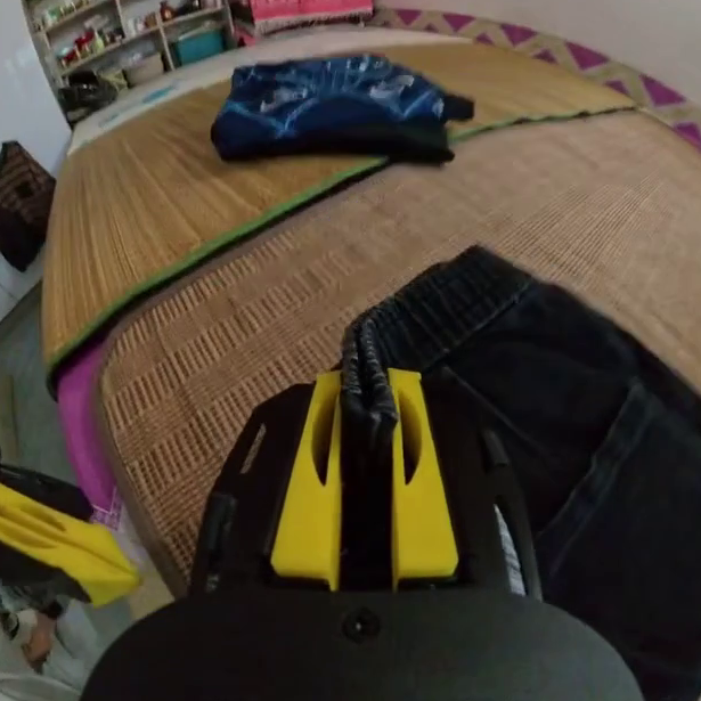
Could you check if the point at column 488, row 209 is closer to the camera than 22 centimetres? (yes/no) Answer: no
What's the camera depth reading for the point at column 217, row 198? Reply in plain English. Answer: Seen from the camera, the point at column 217, row 198 lies at a depth of 39.5 centimetres.
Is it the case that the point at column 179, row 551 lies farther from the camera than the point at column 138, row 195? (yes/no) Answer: no
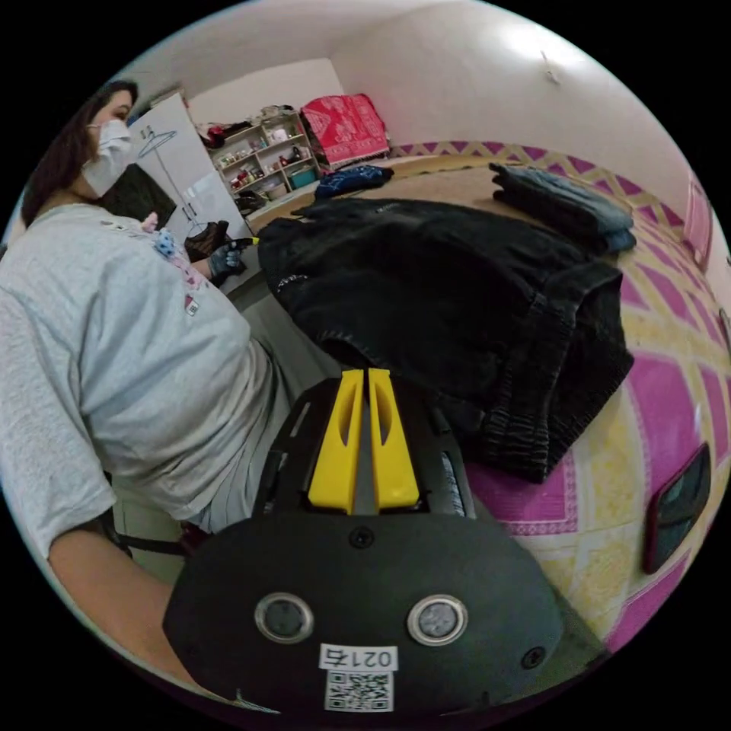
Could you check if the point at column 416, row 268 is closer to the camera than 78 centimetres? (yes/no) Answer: yes
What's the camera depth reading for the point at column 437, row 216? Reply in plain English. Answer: Seen from the camera, the point at column 437, row 216 lies at a depth of 42.2 centimetres.
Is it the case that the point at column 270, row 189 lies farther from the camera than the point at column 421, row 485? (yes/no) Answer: yes
